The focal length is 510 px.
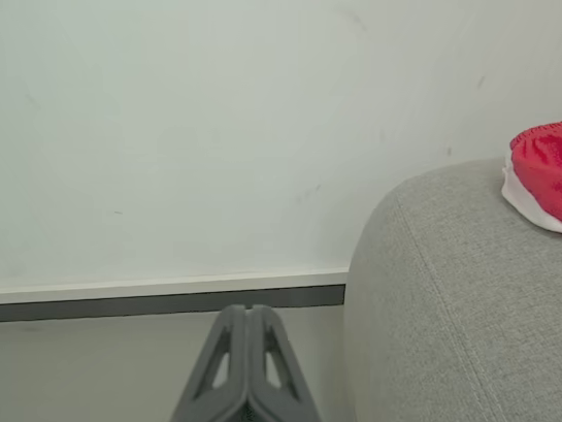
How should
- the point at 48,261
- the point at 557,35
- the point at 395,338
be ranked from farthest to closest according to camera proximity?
the point at 48,261
the point at 557,35
the point at 395,338

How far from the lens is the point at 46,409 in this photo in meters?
0.675

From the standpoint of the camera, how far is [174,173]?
0.734m

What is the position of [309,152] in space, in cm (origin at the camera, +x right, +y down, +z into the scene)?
(3.7, -8.0, 72.2)

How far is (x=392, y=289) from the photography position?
388mm

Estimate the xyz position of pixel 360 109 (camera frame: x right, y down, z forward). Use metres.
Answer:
(0.102, -0.131, 0.697)

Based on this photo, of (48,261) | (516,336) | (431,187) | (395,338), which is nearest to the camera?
(516,336)

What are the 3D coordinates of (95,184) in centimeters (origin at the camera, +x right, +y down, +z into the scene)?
(-27.6, -4.0, 74.0)

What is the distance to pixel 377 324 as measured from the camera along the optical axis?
390 millimetres

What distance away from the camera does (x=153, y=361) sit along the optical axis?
754mm

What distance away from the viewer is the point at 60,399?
2.270 ft

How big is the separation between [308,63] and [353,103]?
7.8 centimetres

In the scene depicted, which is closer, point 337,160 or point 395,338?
point 395,338

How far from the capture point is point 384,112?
700 millimetres

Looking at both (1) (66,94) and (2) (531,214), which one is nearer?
(2) (531,214)

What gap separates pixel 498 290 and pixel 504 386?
7.3cm

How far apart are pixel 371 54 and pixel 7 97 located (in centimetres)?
48.2

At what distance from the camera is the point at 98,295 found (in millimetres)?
817

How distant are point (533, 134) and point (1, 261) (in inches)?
30.62

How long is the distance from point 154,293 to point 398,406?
0.578 m

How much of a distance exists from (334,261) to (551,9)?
1.393 ft

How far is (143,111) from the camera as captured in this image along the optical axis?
2.277 ft

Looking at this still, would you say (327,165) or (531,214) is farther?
(327,165)
